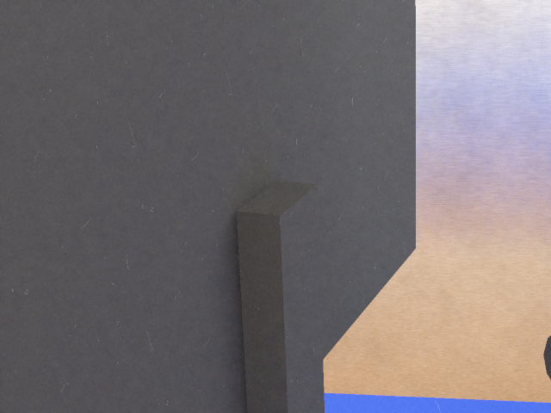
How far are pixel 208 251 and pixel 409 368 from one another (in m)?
0.822

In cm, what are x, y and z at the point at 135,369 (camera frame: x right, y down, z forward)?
(-6.4, 7.5, 53.5)

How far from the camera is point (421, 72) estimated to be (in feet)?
4.128

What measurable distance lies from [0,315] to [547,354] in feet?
1.450

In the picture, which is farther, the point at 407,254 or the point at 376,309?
the point at 376,309

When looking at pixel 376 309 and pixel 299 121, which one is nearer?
pixel 299 121

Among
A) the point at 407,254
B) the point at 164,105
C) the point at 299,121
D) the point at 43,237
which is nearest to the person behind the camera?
the point at 43,237

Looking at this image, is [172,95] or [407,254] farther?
[407,254]

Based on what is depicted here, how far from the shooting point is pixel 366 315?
136.3 cm

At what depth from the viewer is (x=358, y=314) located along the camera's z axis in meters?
0.832

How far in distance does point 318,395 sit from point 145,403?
0.167 metres

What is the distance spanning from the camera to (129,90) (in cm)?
50.7

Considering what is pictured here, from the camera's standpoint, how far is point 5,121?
0.427 m

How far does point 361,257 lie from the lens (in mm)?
825

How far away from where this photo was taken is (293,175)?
69.2 centimetres

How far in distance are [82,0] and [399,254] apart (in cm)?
49.4

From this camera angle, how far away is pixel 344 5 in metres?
0.747

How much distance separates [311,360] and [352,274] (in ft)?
0.486

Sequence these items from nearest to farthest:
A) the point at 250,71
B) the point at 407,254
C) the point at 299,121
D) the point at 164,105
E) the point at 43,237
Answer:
the point at 43,237 < the point at 164,105 < the point at 250,71 < the point at 299,121 < the point at 407,254

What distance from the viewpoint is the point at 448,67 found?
4.107ft

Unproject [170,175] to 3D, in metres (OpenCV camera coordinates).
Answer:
(-0.049, -0.014, 0.549)

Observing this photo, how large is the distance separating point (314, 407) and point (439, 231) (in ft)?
2.150

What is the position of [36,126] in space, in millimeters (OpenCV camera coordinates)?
(-91, -31, 445)
